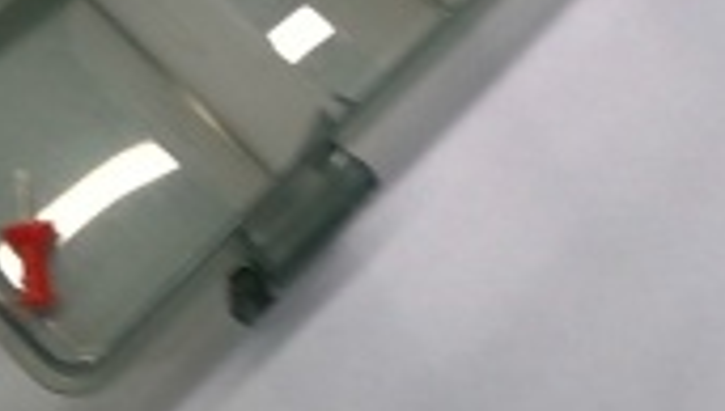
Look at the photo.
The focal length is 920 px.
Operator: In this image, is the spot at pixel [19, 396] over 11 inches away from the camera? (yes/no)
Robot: No
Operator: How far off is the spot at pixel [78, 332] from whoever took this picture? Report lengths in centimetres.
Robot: 15.1 centimetres
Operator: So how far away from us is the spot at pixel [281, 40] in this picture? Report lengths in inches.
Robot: 6.7 inches
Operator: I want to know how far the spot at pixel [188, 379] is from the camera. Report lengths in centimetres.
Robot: 15.4 centimetres
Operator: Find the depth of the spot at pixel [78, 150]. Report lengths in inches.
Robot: 6.2 inches
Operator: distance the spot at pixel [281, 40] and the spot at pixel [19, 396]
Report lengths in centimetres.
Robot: 7.8 centimetres
